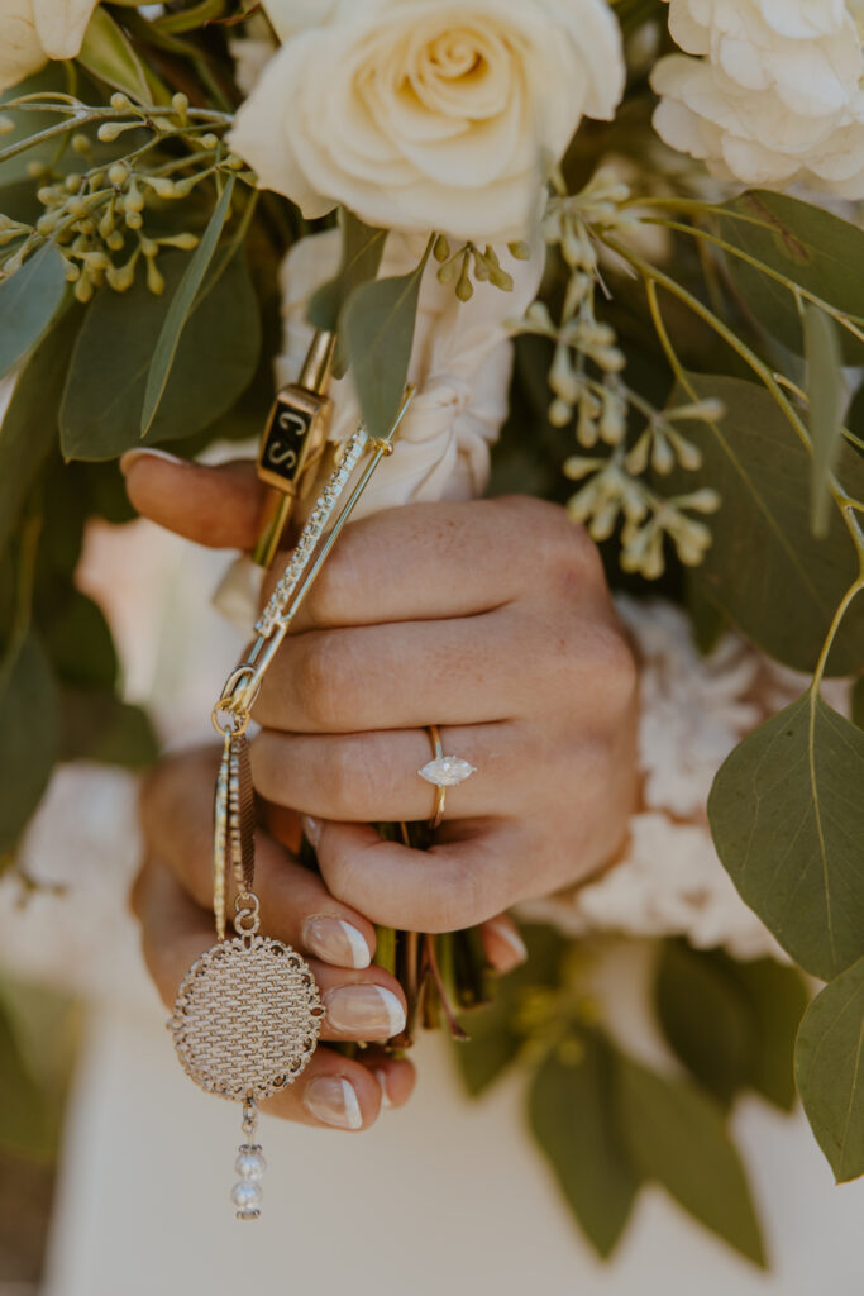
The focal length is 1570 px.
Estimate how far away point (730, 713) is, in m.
0.356
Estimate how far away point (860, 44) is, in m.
0.239
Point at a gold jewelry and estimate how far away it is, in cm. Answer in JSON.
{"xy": [253, 972], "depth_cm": 26.8}
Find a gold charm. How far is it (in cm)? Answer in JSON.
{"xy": [248, 1015], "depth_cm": 26.6}
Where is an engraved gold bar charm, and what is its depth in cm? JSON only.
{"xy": [294, 443], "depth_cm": 27.6}
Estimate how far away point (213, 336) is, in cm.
28.8
